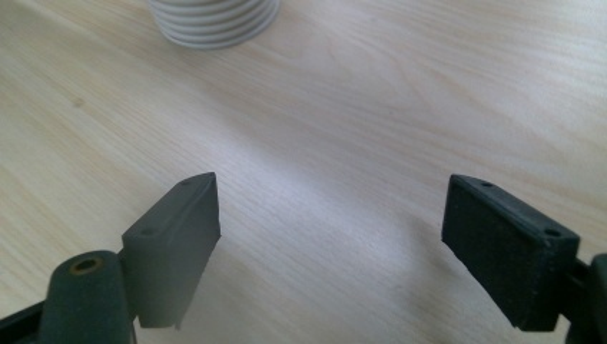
The estimated depth of the point at (428, 128) from the camera is 135 millimeters.
The direct distance between the point at (428, 128) and the point at (221, 149) works out to 91 millimeters.
The point at (604, 118) has a depth from the camera of 132 millimeters.
The distance between the lens and the point at (332, 55) is 160 millimeters.
A string stretched from the point at (604, 118) to the point at (375, 93) would measure 97 millimeters.
